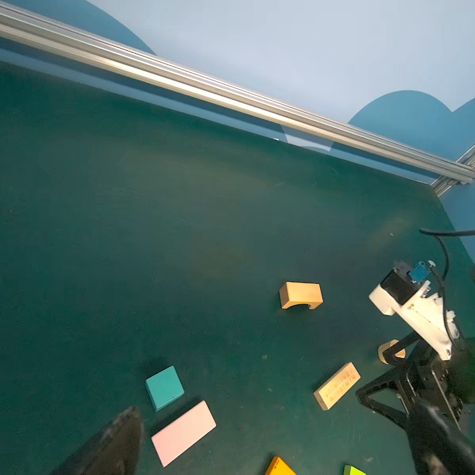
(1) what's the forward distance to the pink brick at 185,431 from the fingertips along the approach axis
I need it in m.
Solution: 0.116 metres
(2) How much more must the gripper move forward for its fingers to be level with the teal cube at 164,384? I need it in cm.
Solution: 13.5 centimetres
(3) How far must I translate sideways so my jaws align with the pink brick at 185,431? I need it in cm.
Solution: left 9.0 centimetres
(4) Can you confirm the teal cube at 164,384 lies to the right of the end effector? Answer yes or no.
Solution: no
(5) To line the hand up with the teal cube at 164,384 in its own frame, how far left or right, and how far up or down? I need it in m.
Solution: left 0.111 metres; down 0.144 metres
